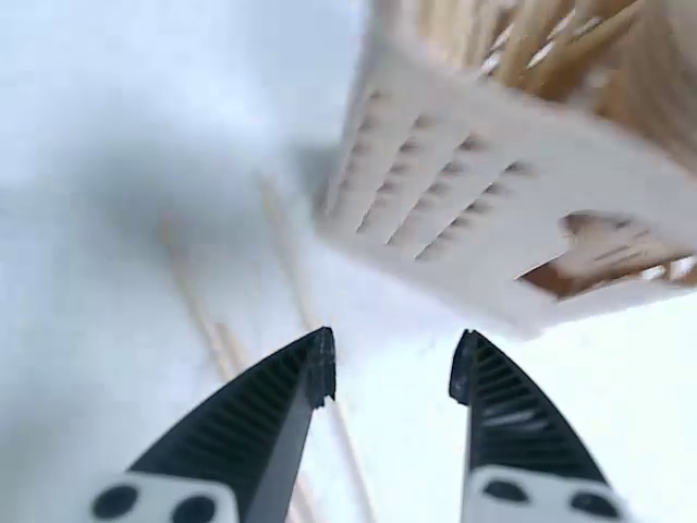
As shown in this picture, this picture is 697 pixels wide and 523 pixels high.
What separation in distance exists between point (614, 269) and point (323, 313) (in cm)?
14.4

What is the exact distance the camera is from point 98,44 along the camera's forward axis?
295 mm

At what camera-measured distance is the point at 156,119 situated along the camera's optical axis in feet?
0.934

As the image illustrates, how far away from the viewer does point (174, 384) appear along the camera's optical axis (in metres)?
0.242

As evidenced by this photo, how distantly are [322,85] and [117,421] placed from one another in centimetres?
22.7

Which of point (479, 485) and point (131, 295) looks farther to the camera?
point (131, 295)

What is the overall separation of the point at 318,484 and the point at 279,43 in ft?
0.881

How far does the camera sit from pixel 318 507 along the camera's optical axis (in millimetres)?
237

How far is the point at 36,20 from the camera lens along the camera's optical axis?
292 mm

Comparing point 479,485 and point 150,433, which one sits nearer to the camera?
point 479,485

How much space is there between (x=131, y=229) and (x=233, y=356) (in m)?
0.087

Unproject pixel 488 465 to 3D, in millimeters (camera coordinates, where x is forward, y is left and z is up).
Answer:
(83, -22, -34)

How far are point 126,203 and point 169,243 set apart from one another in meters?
0.032

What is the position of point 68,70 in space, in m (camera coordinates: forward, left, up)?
(0.284, 0.167, 0.111)

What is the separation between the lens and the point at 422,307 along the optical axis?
28.1 centimetres

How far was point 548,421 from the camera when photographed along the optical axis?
95 millimetres

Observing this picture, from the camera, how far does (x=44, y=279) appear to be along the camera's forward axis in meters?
0.243

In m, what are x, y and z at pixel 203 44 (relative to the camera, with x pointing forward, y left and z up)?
(0.312, 0.098, 0.138)

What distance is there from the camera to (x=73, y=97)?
27.9cm

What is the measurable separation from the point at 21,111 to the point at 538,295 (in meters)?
0.289
